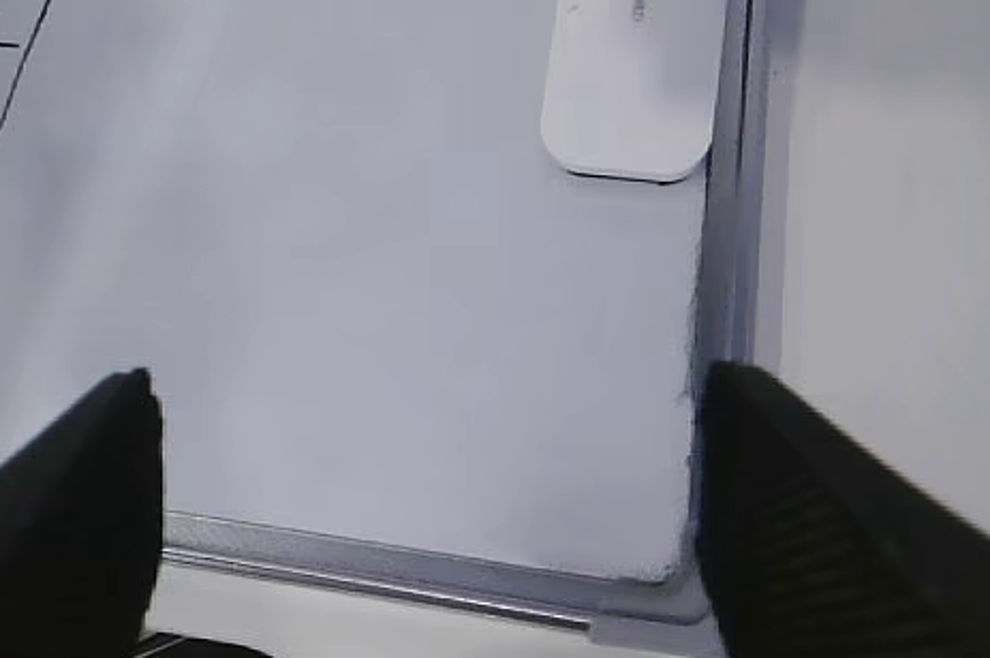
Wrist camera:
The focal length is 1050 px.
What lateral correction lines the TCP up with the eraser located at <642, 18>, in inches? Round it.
It's 3 inches to the right.

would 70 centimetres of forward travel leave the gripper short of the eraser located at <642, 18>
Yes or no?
No.

